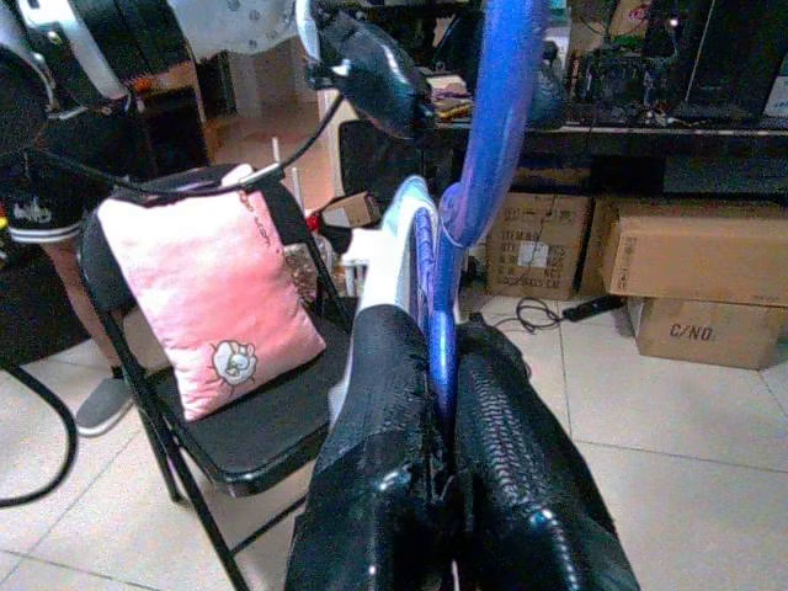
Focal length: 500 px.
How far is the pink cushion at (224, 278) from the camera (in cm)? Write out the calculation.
Real span ~ 25.1 cm
Endpoints: (143, 315), (283, 253)
Span in the image = sqrt((283 - 143)**2 + (315 - 253)**2) = 153 px
Depth = focal length * real span / span in the image = 500 * 25.1 / 153 = 82.0 cm
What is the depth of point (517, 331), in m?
1.527
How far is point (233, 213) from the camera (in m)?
0.838
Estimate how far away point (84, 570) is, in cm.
102.0
